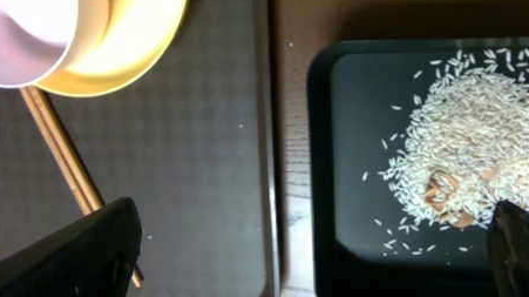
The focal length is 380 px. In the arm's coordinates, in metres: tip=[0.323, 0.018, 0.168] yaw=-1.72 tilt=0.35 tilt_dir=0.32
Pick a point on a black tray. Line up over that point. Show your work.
Black tray: pixel (361, 82)
Where the gripper would land: (351, 116)
Error right in the image ≈ 0.006 m
Error up in the image ≈ 0.024 m
Image right, in the arm's axes = (cos(yaw), sin(yaw)) = (cos(-1.72), sin(-1.72)) = (-0.149, -0.989)
Image up, in the arm's axes = (-sin(yaw), cos(yaw)) = (0.989, -0.149)
Move = error right * image right + error up * image up = 0.006 * (-0.149, -0.989) + 0.024 * (0.989, -0.149) = (0.023, -0.010) m
Target = tip + move = (0.323, 0.018) + (0.023, -0.010) = (0.346, 0.008) m
Length of the move = sqrt(0.023^2 + (-0.010)^2) = 0.025 m
Already lined up (within 0.02 m)? 0.025 >= 0.02, so no
